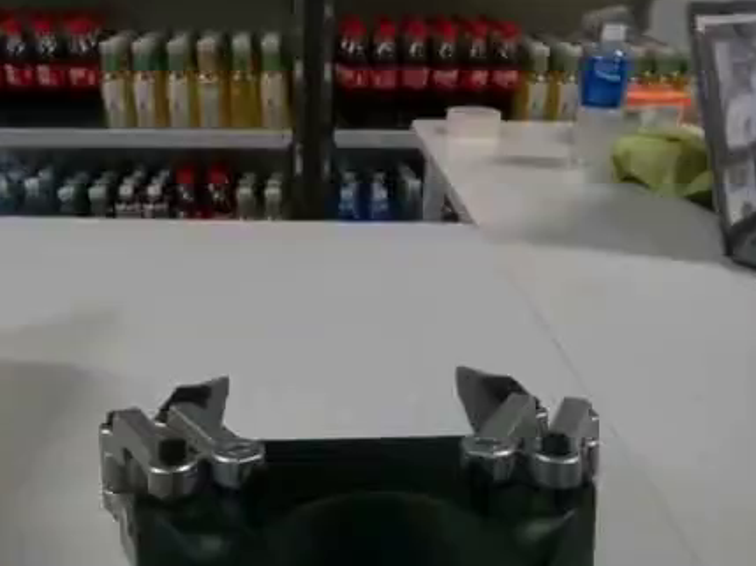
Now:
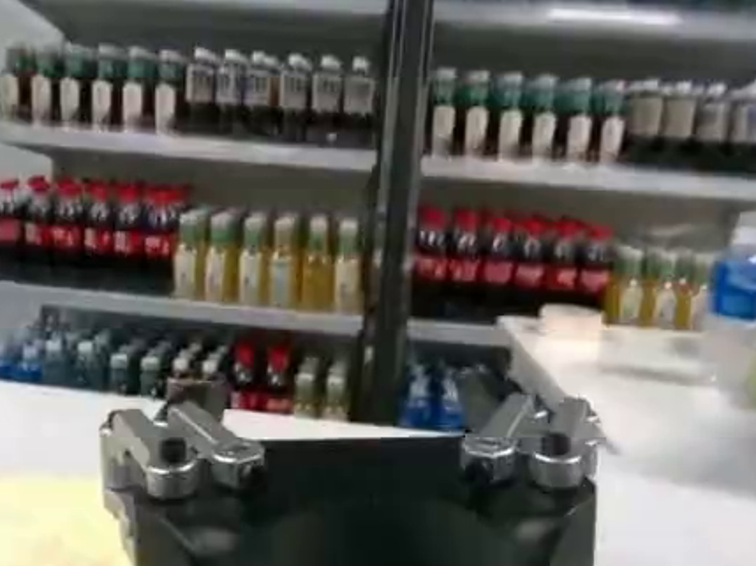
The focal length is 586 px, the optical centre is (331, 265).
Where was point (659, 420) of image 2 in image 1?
[521, 198]
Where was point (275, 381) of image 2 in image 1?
[217, 198]
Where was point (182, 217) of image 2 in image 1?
[102, 45]
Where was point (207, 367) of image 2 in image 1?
[151, 191]
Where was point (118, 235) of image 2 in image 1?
[41, 68]
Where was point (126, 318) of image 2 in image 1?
[65, 152]
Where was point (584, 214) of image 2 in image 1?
[500, 11]
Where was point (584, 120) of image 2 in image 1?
out of view
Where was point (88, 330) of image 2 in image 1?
[31, 167]
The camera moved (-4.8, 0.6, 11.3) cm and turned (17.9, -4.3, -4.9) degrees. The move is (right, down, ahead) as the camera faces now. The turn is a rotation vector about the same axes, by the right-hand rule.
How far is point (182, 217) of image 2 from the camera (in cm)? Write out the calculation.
Match in image 1: (102, 45)
Lens distortion: small
With the camera's turn undone = (102, 45) rotated by (-17.9, 4.3, 4.9) degrees = (175, 225)
Shift in y = 225 - 217 = 8 px, too small to triangulate
Depth by eye: about 132.1 cm
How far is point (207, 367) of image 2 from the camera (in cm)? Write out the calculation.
Match in image 1: (151, 191)
Lens distortion: small
With the camera's turn undone = (151, 191) rotated by (-17.9, 4.3, 4.9) degrees = (197, 362)
Shift in x = 197 - 207 = -10 px
Pixels from centre = 197 - 331 = -134 px
Depth = (focal length * move right - pixels from centre * move ahead) / shift = (586 * (-4.8) - (-134) * 11.3) / (-10) = (-2812.8 - (-1514.2)) / (-10) = -1298.6 / (-10) = 129.9 cm
